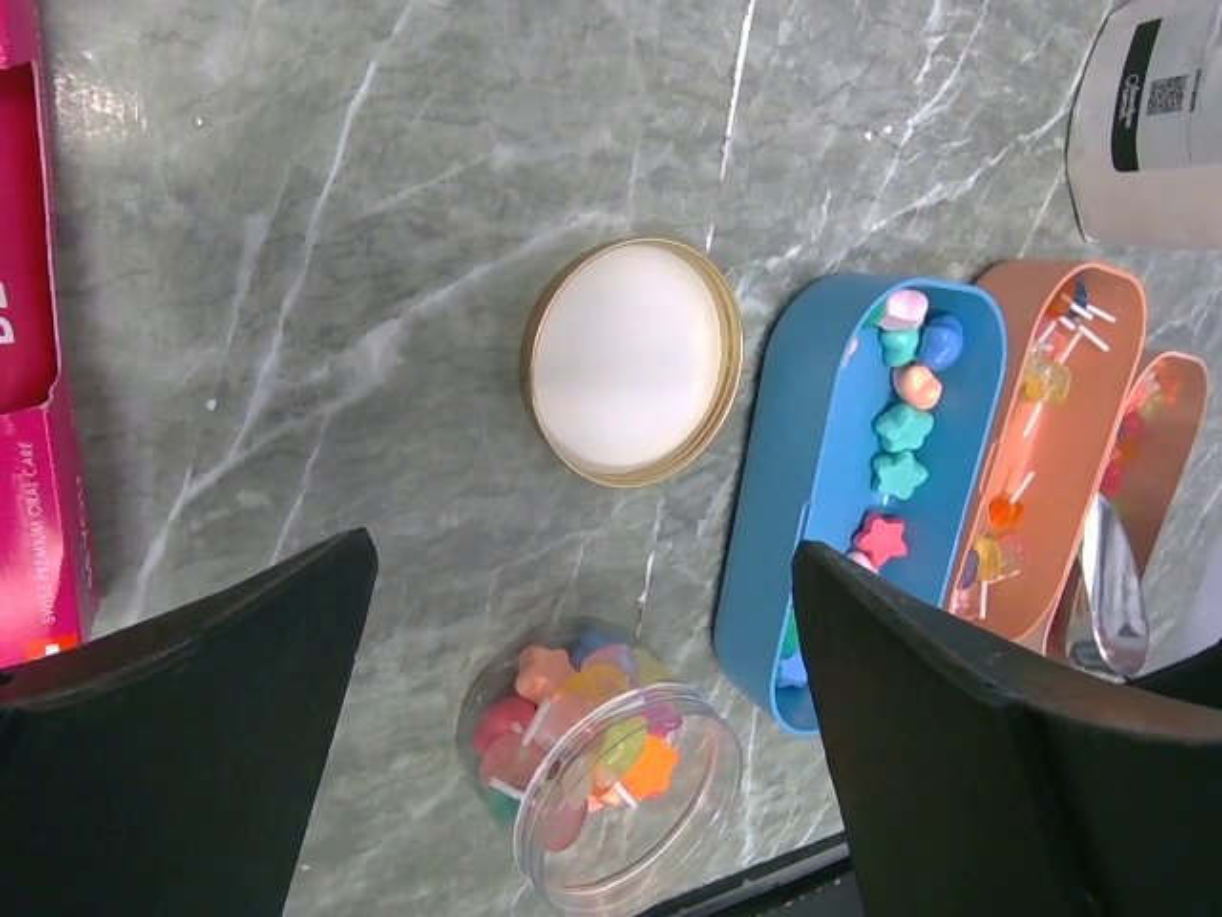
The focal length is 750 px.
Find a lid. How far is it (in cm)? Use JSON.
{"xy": [634, 335], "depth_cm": 25.8}
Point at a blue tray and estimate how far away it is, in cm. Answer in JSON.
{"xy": [825, 386], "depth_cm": 26.0}
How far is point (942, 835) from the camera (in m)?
0.082
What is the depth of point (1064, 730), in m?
0.060
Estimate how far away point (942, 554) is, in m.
0.331
